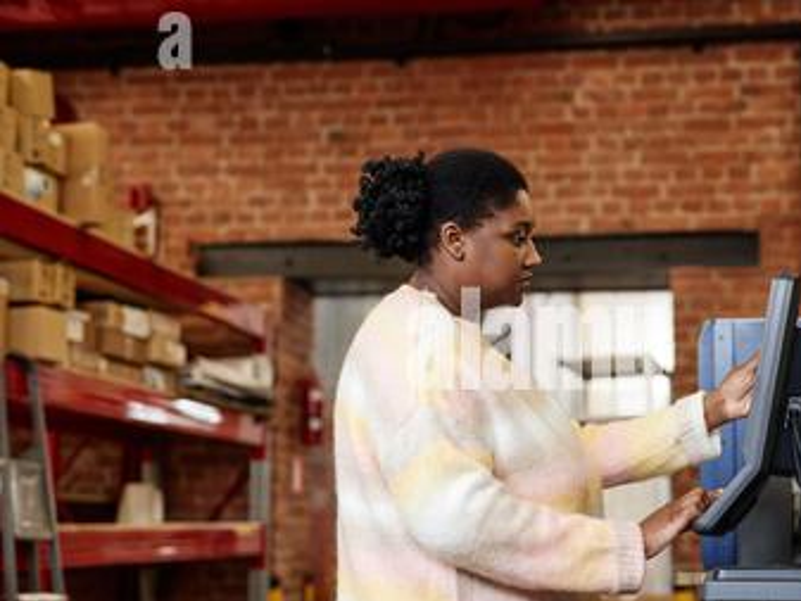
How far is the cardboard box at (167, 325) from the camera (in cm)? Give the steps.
Opposite edges: (150, 322), (181, 328)
Actual span ~ 11.6 cm
Span in pixels = sqrt((181 - 150)**2 + (328 - 322)**2) = 32 px
Focal length ~ 1410 px
Depth = focal length * actual span / span in pixels = 1410 * 11.6 / 32 = 511.1 cm
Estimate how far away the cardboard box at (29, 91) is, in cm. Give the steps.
Opposite edges: (32, 69), (32, 116)
Actual span ~ 14.4 cm
Span in pixels = 116 - 69 = 47 px
Depth = focal length * actual span / span in pixels = 1410 * 14.4 / 47 = 432.0 cm
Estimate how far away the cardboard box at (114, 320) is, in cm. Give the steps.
Opposite edges: (85, 307), (151, 326)
Actual span ~ 22.8 cm
Span in pixels = sqrt((151 - 85)**2 + (326 - 307)**2) = 69 px
Depth = focal length * actual span / span in pixels = 1410 * 22.8 / 69 = 465.9 cm
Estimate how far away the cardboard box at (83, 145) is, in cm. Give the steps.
Opposite edges: (81, 121), (81, 174)
Actual span ~ 16.9 cm
Span in pixels = 174 - 121 = 53 px
Depth = focal length * actual span / span in pixels = 1410 * 16.9 / 53 = 449.6 cm
